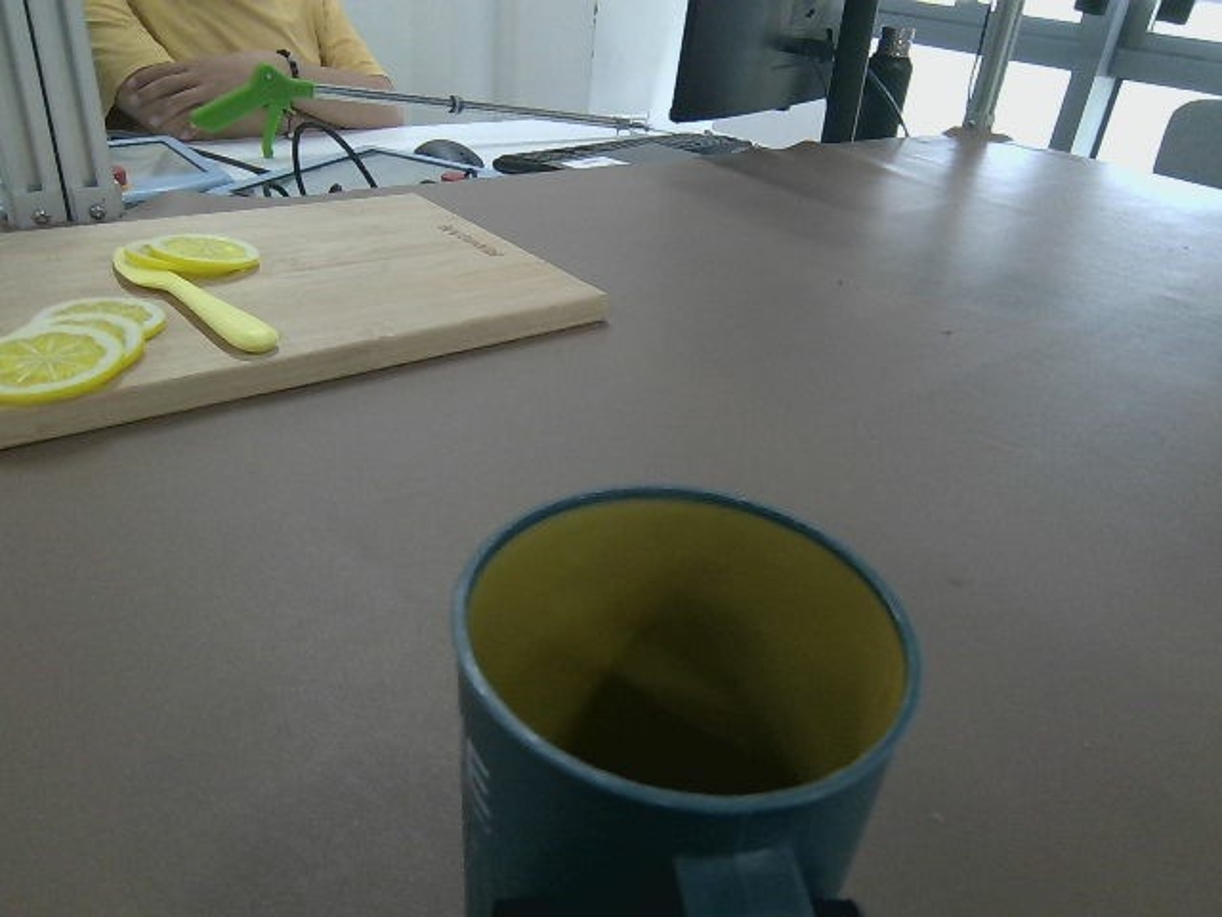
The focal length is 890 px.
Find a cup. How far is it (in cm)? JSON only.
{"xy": [690, 673], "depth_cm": 19.7}
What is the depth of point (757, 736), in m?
0.192
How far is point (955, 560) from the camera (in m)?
0.348
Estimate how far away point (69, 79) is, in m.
0.545
